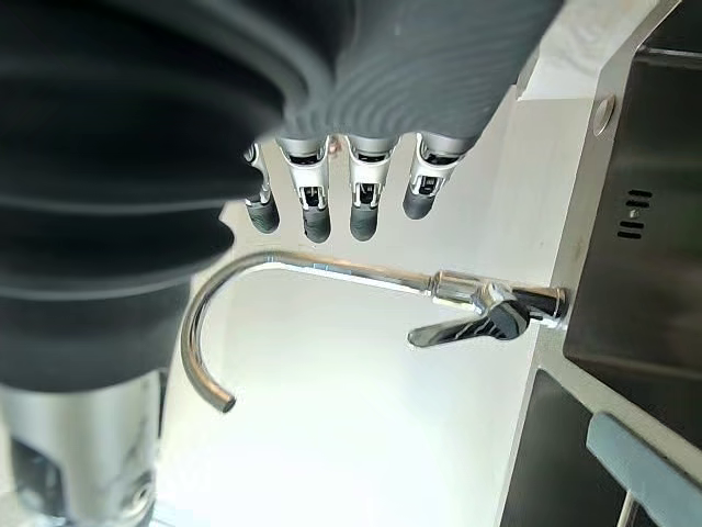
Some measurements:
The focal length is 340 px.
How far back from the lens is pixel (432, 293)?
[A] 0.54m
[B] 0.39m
[B] 0.39m

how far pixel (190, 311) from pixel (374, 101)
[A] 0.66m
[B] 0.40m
[B] 0.40m

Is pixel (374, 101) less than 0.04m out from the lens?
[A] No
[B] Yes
[A] No

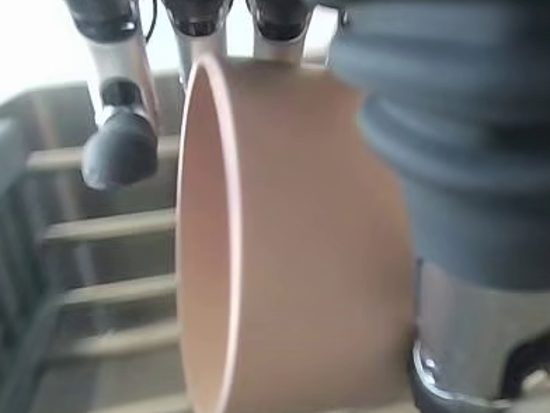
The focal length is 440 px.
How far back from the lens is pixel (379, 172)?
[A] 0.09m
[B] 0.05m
[A] 0.09m

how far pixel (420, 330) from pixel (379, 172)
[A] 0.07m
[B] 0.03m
[B] 0.03m

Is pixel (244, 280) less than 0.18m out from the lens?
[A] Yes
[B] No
[A] Yes

